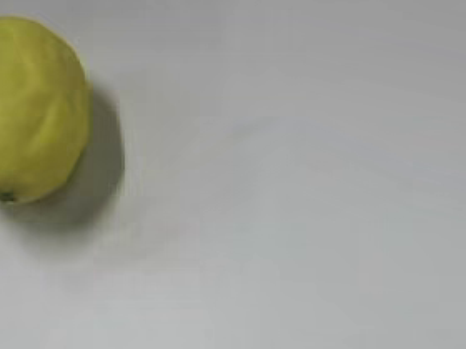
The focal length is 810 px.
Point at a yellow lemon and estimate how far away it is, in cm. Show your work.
Pixel: (10, 105)
Endpoints: (9, 17), (9, 203)
Size in the image = 203 - 17 = 186 px
Physical size ≈ 7.7 cm
Depth = focal length · physical size / size in the image = 810 · 7.7 / 186 = 33.5 cm
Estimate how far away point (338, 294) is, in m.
0.342
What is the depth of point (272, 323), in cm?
34.1
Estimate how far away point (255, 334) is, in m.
0.340
